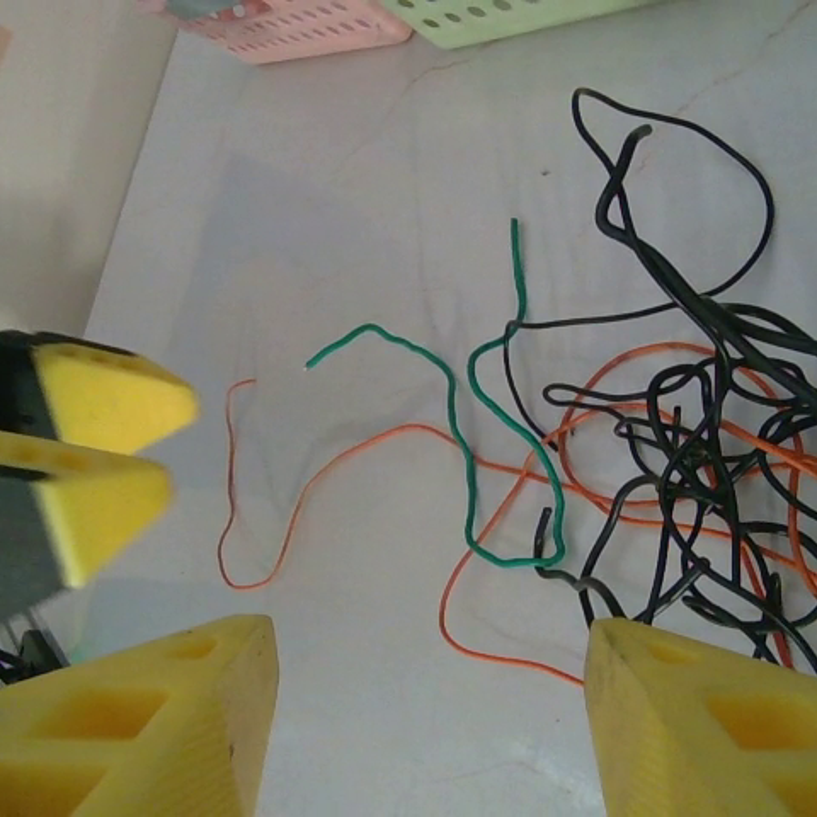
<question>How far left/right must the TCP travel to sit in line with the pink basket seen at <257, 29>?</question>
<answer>Left by 10.2 cm.</answer>
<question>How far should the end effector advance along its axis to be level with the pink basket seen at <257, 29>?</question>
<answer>~38.2 cm.</answer>
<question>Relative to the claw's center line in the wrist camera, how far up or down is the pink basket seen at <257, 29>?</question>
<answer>Up by 9.6 cm.</answer>
